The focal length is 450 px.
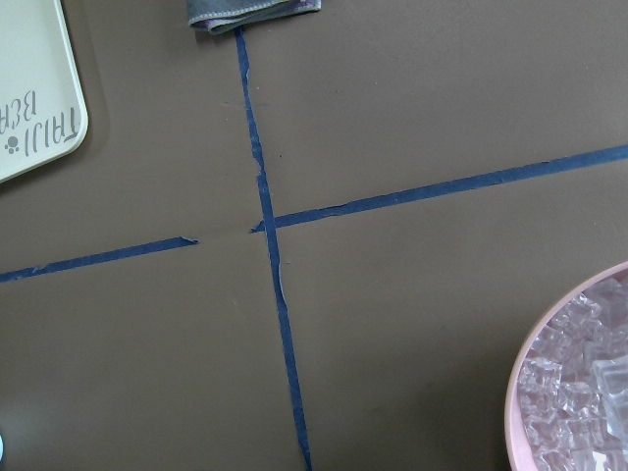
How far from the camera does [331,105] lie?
1.293ft

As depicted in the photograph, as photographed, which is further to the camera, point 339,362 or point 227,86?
point 227,86

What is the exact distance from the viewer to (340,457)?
0.389m

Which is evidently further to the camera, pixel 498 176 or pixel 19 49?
pixel 19 49

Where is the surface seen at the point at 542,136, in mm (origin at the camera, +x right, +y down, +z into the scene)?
(174, -74, 347)

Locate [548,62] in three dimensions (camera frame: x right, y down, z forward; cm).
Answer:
(17.8, -13.1, 34.6)

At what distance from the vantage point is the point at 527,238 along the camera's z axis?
349 mm

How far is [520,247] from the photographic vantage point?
1.149ft

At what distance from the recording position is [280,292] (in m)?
0.406

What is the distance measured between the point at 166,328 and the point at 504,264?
31.1 cm

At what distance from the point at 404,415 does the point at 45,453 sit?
0.385 metres

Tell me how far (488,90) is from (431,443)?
0.939 feet

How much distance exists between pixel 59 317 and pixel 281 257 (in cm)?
25.7

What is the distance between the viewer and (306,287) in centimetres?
39.9

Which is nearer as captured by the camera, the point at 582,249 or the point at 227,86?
the point at 582,249

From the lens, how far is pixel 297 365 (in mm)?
401

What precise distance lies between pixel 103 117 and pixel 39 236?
0.482 ft

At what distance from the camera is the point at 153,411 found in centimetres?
44.3

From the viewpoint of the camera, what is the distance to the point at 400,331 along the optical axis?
376 mm

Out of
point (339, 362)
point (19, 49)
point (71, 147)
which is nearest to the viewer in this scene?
point (339, 362)

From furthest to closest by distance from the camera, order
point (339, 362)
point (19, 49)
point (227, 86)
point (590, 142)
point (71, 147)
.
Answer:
point (19, 49), point (71, 147), point (227, 86), point (339, 362), point (590, 142)

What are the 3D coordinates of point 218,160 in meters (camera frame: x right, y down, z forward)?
(-0.091, -0.069, 0.425)

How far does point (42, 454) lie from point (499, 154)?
0.542 metres
